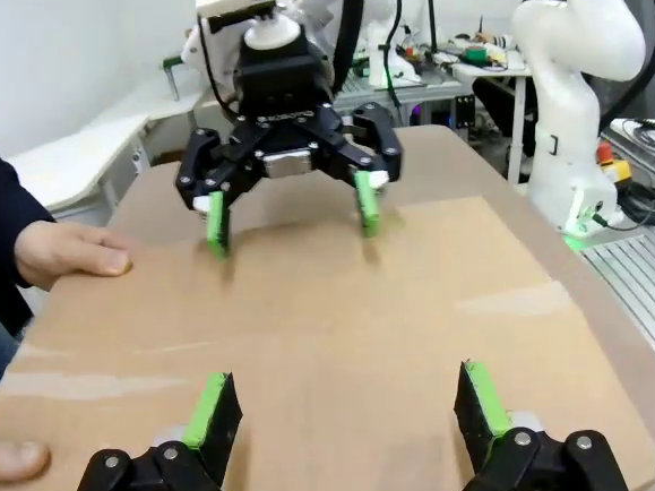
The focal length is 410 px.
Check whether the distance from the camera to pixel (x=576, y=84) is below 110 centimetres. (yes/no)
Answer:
yes
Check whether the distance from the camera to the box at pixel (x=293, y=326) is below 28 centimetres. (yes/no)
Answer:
yes
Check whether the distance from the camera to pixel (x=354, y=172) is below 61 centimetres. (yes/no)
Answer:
yes
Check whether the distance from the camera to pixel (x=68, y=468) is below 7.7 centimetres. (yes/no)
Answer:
no
